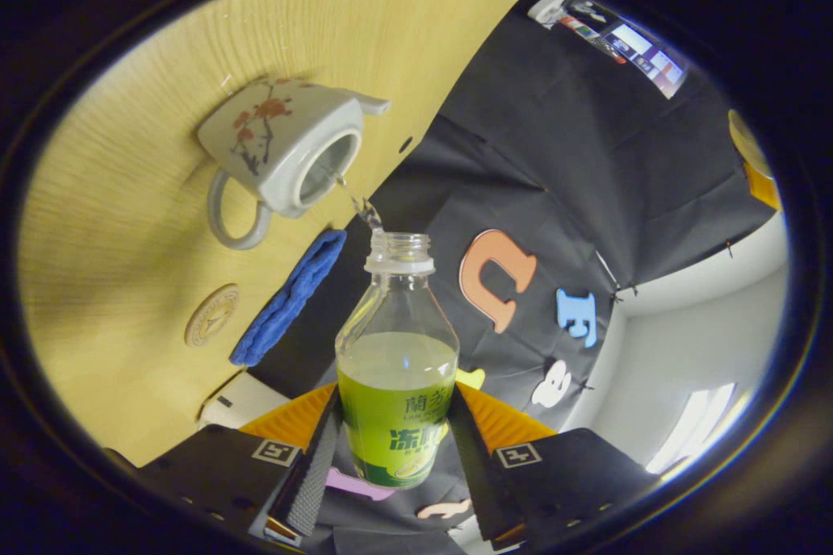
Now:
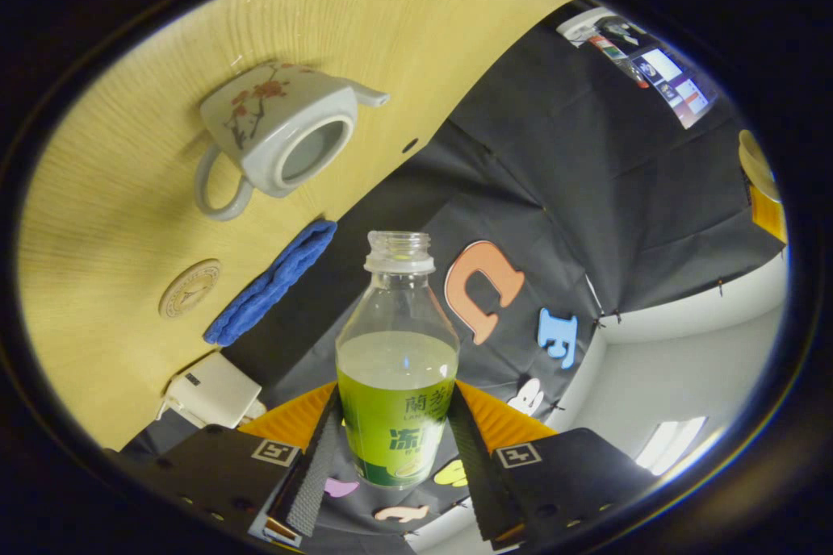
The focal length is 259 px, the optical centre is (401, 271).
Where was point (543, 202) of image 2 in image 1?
[544, 184]
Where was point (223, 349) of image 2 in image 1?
[249, 369]
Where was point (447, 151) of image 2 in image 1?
[442, 145]
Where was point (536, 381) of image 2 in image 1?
[562, 363]
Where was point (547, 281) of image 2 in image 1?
[559, 261]
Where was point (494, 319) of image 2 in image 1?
[512, 305]
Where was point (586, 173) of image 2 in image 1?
[581, 151]
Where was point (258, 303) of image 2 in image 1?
[279, 320]
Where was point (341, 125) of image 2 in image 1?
[349, 138]
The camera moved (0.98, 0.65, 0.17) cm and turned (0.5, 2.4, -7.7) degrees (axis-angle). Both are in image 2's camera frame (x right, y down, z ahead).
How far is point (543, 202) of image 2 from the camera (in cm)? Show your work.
Same point in image 1: (544, 184)
Lens distortion: too large to triangulate
Depth by eye ≈ 96.9 cm
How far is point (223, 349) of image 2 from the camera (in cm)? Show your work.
Same point in image 1: (249, 369)
Lens distortion: too large to triangulate
Depth by eye ≈ 54.3 cm
